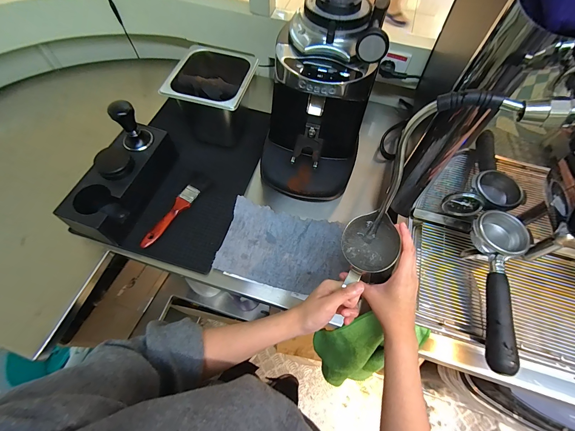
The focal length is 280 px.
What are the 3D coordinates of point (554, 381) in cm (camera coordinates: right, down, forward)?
(54.4, 33.8, 57.5)

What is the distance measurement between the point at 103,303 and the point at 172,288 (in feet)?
0.962

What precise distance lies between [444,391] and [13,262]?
149.3 centimetres

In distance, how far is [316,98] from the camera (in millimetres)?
488

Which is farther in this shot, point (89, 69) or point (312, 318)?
point (89, 69)

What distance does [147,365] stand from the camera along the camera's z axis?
0.272 metres

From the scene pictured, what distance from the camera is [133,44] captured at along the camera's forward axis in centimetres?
77.4

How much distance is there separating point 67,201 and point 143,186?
124 millimetres

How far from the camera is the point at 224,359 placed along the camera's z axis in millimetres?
334

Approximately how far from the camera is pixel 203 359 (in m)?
0.319

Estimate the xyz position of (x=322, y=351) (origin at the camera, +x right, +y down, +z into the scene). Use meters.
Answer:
(0.080, 0.313, 0.646)

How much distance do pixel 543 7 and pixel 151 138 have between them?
1.943ft

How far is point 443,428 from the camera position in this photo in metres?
1.117

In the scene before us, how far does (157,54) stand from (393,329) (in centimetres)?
95.5

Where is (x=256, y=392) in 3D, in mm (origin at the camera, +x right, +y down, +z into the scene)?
(-32, 180, 284)

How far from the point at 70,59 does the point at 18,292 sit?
0.682m

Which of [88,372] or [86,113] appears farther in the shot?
[86,113]

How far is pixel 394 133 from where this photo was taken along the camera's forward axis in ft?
2.514

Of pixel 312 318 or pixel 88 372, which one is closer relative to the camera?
pixel 88 372

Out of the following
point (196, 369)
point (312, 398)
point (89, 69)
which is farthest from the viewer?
point (312, 398)

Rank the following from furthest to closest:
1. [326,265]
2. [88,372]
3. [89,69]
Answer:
[89,69] → [326,265] → [88,372]

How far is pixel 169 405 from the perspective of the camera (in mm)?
217

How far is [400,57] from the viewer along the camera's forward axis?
0.645m
